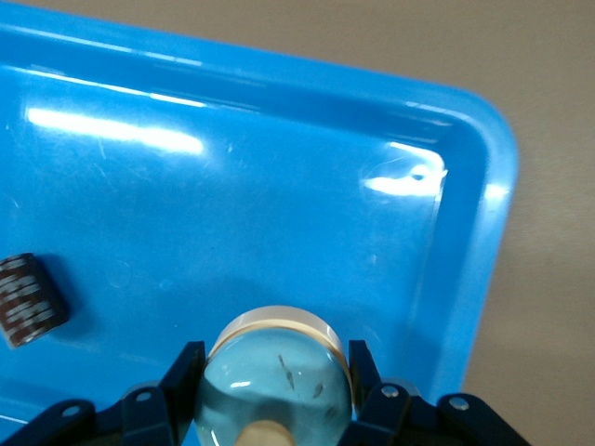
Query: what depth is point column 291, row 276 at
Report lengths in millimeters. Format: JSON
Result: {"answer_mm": 206}
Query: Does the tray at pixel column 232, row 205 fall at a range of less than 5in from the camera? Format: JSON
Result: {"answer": false}
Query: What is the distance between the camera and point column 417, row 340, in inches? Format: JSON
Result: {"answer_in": 7.6}
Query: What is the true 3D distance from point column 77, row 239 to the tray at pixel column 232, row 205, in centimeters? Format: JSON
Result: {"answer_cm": 9.8}
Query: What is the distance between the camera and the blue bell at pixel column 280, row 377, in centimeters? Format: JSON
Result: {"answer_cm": 11.9}
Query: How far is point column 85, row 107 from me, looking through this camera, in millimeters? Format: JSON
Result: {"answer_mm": 207}
